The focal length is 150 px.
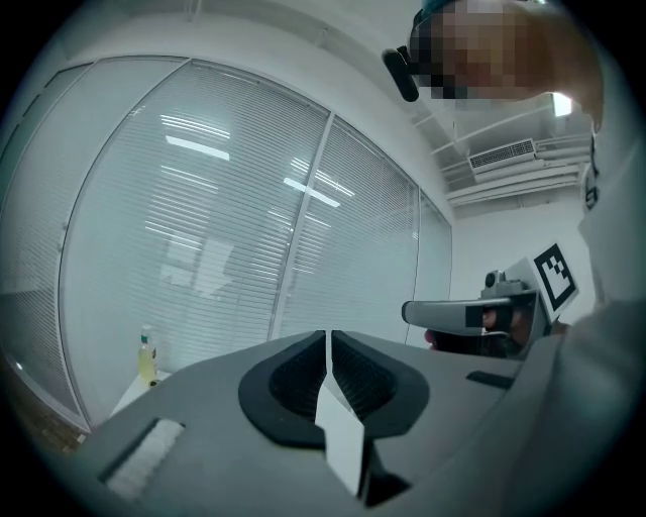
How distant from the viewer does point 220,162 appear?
52.3 centimetres

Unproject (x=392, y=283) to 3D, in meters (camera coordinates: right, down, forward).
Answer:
(0.485, 0.184, 1.039)

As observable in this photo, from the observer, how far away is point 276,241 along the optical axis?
2.134ft

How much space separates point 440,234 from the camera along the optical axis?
5.296 feet

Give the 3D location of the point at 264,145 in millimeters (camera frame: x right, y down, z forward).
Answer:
(-295, -552, 623)

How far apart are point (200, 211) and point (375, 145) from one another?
131.0cm

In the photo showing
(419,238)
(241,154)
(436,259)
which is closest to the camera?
(241,154)

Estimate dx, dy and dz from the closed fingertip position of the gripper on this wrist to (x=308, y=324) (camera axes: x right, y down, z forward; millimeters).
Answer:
(-89, 275, 599)

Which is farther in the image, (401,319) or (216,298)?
(401,319)

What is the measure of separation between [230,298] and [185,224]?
0.34m

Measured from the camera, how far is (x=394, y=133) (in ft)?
4.15

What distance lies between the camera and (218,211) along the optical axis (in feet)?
1.74

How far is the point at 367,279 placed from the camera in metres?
0.92

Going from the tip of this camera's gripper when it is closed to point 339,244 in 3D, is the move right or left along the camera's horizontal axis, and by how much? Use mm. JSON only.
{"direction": "right", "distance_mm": 72}

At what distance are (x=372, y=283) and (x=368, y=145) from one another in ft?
3.50

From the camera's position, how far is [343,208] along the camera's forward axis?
0.85 metres

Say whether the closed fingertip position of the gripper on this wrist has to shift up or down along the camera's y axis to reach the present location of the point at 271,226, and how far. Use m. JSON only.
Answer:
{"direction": "up", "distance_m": 0.190}

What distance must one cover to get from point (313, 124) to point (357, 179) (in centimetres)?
45.3

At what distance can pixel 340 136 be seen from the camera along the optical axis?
2.903 ft

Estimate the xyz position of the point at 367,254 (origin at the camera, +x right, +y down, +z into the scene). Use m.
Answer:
(0.267, -0.018, 0.926)

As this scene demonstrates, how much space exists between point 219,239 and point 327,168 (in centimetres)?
68.5

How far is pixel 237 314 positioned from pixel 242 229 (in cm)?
35.2

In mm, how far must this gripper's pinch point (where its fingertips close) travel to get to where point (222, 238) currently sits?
612

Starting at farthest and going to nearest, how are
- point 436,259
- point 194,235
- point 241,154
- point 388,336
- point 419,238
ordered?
point 436,259 → point 419,238 → point 388,336 → point 241,154 → point 194,235

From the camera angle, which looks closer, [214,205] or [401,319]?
[214,205]

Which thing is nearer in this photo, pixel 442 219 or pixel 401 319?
pixel 401 319

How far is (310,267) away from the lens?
0.73m
